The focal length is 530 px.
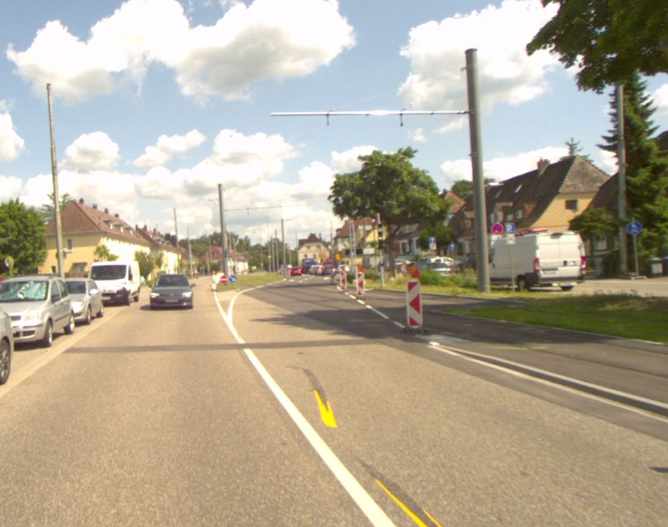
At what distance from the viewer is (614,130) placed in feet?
111

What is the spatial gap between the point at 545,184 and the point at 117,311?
46.0m

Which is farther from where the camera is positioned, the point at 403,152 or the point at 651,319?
the point at 403,152

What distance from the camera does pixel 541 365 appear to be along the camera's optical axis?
32.5ft

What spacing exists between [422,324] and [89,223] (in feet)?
160

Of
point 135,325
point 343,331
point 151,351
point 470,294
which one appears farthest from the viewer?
point 470,294

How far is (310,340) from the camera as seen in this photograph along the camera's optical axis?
41.1 ft

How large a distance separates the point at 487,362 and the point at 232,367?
4.18 meters

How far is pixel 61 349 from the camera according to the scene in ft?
33.9

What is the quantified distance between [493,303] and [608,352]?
404 inches

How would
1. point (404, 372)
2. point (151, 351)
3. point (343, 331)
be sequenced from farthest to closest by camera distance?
1. point (343, 331)
2. point (151, 351)
3. point (404, 372)

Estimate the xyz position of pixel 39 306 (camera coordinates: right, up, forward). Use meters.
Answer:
(-6.27, -0.92, 9.96)

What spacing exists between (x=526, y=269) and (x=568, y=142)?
55.7 metres

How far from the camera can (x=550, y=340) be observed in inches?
497

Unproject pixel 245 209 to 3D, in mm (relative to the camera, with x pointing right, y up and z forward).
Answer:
(-8990, 5278, 50961)

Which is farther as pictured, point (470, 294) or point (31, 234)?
point (31, 234)

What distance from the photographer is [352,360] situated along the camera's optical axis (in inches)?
391

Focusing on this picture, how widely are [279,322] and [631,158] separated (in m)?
24.0

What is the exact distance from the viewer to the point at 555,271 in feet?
82.9

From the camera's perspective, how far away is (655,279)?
103 ft

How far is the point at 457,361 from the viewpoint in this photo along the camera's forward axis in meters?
10.0

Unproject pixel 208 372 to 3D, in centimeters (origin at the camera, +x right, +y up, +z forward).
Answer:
(-213, -182, 854)

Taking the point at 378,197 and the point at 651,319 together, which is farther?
the point at 378,197
